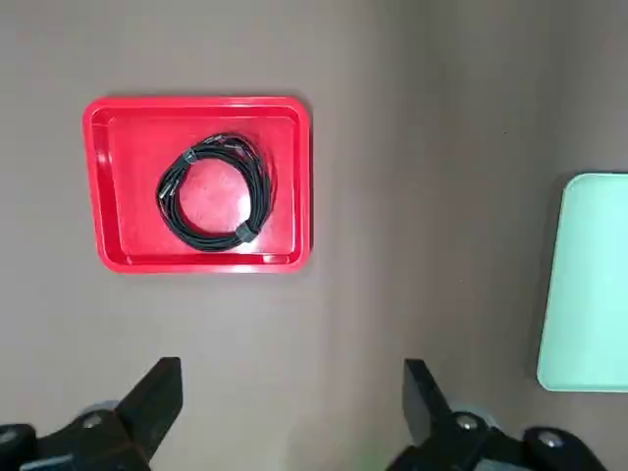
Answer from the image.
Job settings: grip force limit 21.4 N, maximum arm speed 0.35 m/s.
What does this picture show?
A coiled black cable lies in a red tray on a plain greyish surface, with a mint green tray-like object at the right and black gripper parts along the bottom edge.
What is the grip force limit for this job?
The grip force limit is 21.4 N.
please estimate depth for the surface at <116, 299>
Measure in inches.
25.0
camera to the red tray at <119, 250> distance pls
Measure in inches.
24.0
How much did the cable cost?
Can't tell from the photo
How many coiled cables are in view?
One
